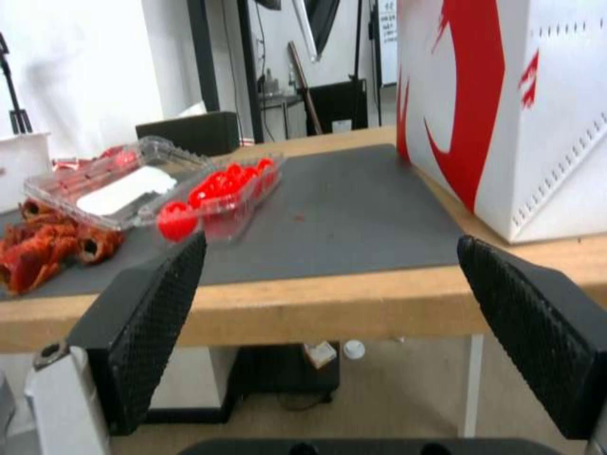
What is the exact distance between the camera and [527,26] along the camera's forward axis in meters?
0.175

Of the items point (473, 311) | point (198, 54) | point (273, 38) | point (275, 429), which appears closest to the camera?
point (473, 311)

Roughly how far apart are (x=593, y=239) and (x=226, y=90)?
1117mm

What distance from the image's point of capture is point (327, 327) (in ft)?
0.634

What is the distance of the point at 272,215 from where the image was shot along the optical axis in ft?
1.068

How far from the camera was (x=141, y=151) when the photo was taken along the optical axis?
0.419 metres

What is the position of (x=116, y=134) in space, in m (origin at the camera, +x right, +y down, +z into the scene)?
(-0.517, -0.192, 0.842)

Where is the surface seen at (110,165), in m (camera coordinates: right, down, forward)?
(-0.234, -0.056, 0.368)

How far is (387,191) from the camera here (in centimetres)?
33.8

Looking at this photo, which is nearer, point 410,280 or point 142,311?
point 142,311

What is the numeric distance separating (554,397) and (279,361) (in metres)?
1.262

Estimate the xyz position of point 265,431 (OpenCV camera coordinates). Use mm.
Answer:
(-139, 535, 1075)

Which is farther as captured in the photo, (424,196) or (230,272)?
(424,196)

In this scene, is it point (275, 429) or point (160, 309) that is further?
point (275, 429)

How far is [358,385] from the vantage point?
3.863 ft

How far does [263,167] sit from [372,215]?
180 mm

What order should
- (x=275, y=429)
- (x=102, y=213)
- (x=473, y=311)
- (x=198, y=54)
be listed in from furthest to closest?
(x=275, y=429) → (x=198, y=54) → (x=102, y=213) → (x=473, y=311)

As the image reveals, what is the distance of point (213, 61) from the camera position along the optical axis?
3.311 ft

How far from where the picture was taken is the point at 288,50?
2.656 metres

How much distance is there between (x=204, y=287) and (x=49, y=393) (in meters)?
0.166

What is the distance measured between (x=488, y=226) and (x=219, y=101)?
978 millimetres

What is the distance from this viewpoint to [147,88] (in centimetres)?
81.0

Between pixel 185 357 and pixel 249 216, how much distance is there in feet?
3.172
